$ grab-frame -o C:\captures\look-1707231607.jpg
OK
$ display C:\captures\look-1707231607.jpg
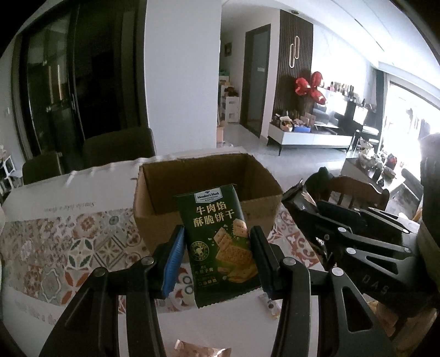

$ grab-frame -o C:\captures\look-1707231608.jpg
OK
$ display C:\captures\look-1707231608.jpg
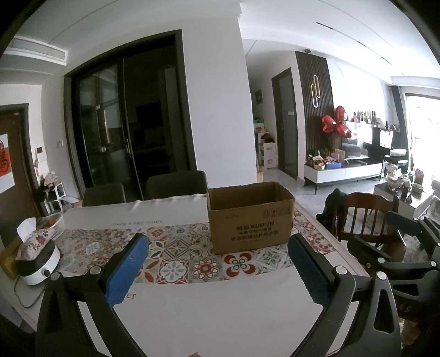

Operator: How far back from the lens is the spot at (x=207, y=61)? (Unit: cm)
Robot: Approx. 128.6 cm
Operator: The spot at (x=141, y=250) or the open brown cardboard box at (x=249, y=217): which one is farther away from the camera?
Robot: The open brown cardboard box at (x=249, y=217)
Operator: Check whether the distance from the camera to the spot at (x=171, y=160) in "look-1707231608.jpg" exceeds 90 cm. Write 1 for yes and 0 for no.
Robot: 1
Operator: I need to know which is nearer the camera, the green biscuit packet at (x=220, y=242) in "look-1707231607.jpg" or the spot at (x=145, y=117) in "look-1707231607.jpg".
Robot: The green biscuit packet at (x=220, y=242) in "look-1707231607.jpg"
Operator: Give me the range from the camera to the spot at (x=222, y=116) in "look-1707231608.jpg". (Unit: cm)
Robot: Approx. 149.1 cm
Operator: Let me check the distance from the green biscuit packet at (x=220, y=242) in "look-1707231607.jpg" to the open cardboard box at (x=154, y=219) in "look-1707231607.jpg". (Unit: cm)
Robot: Approx. 13.3 cm
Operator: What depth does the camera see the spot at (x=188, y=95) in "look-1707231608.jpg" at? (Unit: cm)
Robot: Approx. 138.8 cm
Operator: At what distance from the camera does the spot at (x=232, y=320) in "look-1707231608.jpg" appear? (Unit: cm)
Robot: Approx. 26.3 cm
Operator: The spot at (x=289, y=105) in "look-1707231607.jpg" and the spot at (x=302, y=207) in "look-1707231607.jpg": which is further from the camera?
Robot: The spot at (x=289, y=105) in "look-1707231607.jpg"
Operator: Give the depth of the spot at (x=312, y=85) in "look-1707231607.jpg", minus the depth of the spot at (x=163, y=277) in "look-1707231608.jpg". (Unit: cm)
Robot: 164.0 cm
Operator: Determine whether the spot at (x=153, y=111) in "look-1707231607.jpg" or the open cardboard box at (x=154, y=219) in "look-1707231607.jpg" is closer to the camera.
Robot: The open cardboard box at (x=154, y=219) in "look-1707231607.jpg"
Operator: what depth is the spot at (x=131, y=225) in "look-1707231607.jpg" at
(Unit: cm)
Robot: Approx. 37.5 cm
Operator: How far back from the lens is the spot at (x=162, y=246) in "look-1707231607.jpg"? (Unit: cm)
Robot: Approx. 9.3 cm
